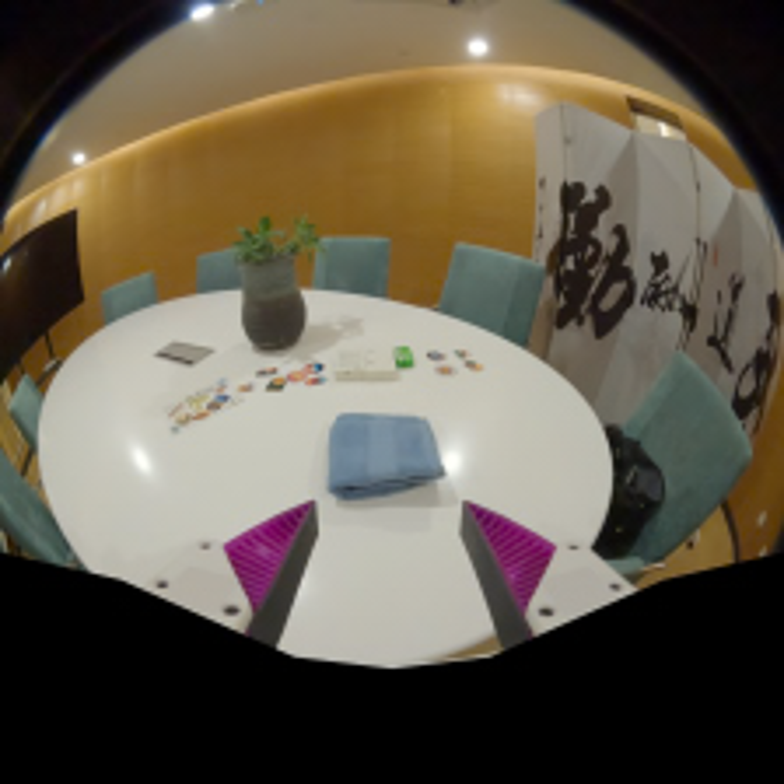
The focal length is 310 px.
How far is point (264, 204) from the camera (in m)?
2.505
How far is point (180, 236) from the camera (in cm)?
239.6
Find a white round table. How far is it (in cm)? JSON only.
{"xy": [211, 491], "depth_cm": 45.0}
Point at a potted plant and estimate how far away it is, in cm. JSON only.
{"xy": [274, 292], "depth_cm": 77.8}
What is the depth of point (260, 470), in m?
0.502
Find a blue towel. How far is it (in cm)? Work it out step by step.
Location: (386, 453)
Opposite edges: (330, 456), (439, 456)
Apparent size = 439 - 330 = 109 px
Real size ~ 17.1 cm
Depth = focal length * real size / apparent size = 310 * 17.1 / 109 = 48.6 cm
